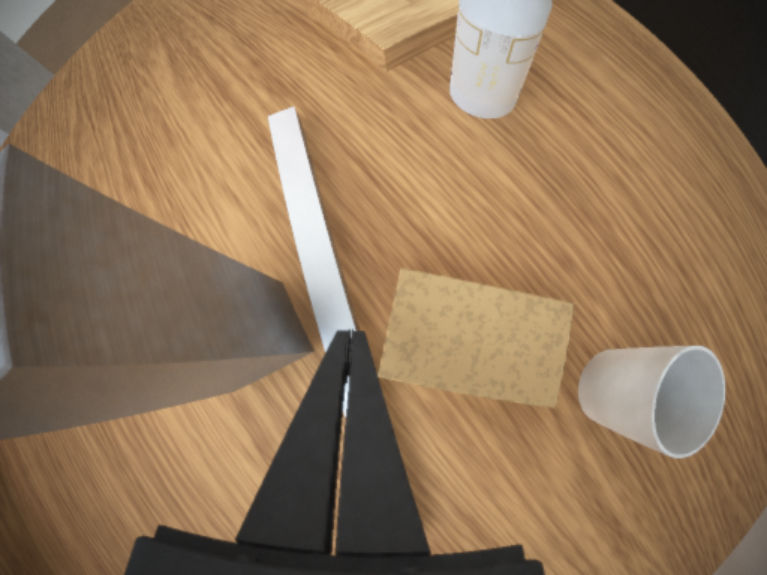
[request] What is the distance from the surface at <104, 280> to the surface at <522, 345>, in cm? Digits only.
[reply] 16
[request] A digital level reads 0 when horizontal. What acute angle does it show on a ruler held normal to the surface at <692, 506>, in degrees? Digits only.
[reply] 90
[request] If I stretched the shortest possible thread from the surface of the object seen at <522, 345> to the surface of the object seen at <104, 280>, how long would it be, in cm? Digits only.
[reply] 4
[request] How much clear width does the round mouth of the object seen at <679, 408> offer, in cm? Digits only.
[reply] 5
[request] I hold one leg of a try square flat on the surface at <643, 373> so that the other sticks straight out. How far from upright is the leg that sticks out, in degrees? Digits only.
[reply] 89
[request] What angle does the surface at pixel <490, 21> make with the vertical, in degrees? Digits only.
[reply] 0
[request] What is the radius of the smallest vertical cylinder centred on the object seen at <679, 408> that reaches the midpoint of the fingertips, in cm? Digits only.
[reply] 15
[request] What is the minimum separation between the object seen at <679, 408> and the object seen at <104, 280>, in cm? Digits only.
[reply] 16
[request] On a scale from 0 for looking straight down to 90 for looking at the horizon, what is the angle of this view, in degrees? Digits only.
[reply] 10
